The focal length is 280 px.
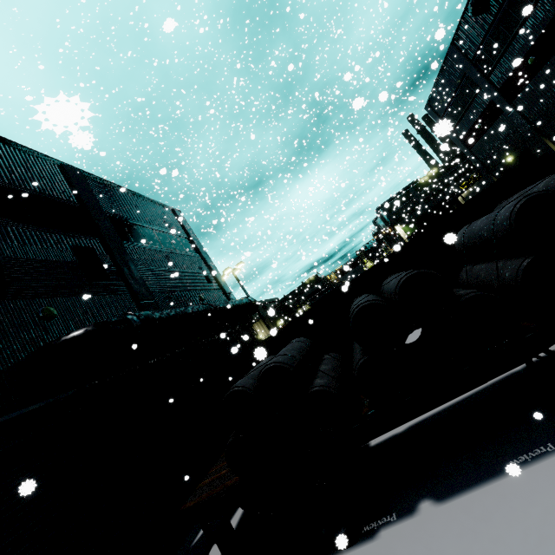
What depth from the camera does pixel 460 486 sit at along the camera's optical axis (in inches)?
170

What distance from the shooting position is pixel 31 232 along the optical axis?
9211 millimetres

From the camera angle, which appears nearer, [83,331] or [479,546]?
[479,546]

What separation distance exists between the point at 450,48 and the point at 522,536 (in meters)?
32.0

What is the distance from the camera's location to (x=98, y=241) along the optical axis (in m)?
11.7

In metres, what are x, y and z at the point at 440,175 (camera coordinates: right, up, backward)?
(40.32, 25.27, -68.81)

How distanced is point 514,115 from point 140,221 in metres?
28.8

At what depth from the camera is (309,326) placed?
1193 centimetres

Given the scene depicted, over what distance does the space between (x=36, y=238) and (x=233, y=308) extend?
8693 mm

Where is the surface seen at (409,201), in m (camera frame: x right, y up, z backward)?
(33.66, 19.31, -70.62)

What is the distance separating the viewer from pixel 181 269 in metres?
16.2

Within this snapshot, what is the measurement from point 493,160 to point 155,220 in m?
31.7

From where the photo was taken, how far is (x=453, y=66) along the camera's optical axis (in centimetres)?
2442

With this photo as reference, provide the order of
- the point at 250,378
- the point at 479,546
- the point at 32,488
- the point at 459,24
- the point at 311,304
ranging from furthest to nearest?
the point at 459,24 > the point at 311,304 > the point at 250,378 > the point at 479,546 > the point at 32,488

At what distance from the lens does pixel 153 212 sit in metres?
17.7

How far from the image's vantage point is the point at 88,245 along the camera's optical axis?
11.0m

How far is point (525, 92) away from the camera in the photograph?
20.2m

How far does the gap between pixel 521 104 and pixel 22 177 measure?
3146cm

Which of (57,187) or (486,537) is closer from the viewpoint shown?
(486,537)

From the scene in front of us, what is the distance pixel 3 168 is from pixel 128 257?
497cm

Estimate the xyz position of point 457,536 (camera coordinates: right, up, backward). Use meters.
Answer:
(2.37, -3.41, -3.65)

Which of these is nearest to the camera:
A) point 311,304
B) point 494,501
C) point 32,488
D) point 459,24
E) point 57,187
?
point 32,488

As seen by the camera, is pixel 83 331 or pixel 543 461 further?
pixel 83 331
